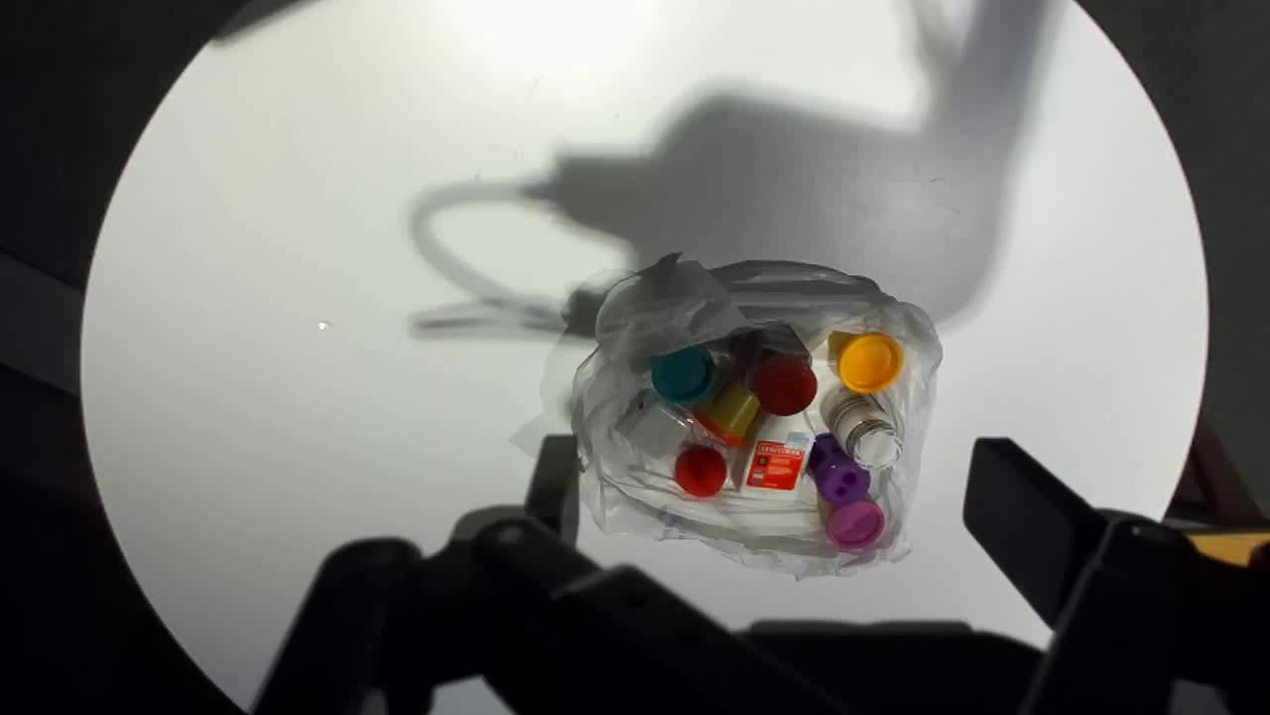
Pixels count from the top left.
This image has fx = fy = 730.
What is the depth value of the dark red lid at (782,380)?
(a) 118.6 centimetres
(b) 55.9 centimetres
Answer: b
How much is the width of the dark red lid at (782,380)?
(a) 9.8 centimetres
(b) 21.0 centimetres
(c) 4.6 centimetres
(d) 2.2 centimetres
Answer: c
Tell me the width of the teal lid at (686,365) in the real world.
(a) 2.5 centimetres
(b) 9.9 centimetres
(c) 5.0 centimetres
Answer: c
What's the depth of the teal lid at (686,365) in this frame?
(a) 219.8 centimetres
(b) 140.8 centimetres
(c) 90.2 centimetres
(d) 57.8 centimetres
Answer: d
